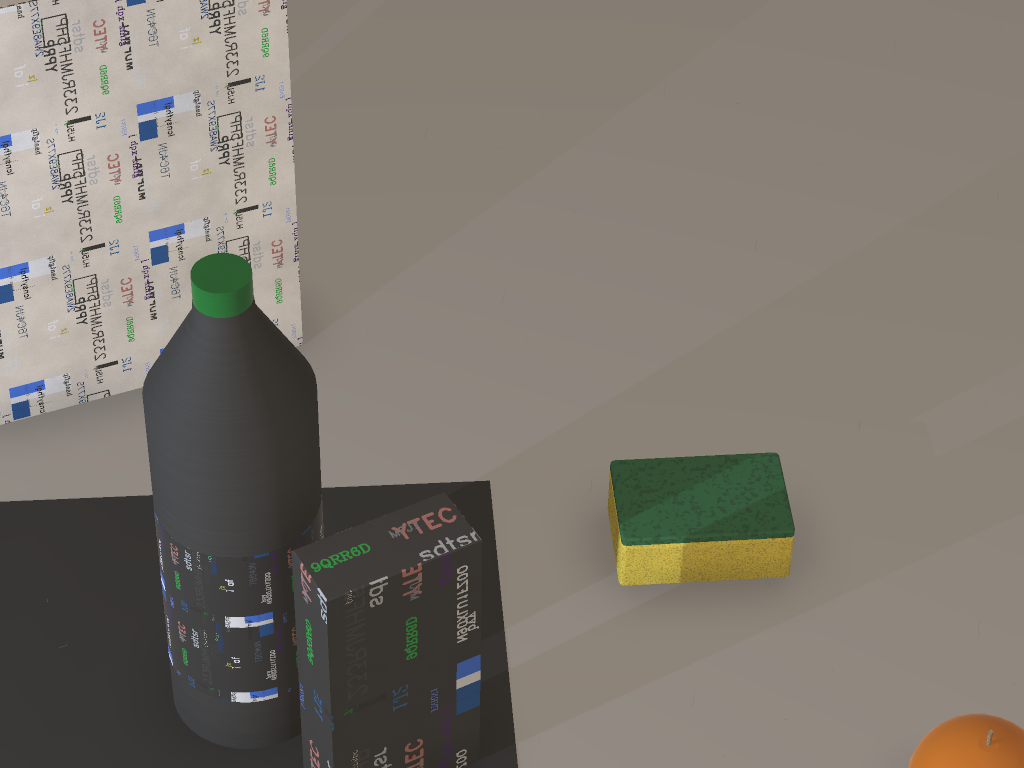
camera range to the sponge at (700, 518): 5.4ft
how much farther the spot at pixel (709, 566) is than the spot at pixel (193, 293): 0.9ft
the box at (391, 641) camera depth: 4.7ft
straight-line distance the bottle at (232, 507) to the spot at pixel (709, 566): 1.1ft
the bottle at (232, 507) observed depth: 4.7ft
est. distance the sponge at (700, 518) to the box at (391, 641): 0.8ft
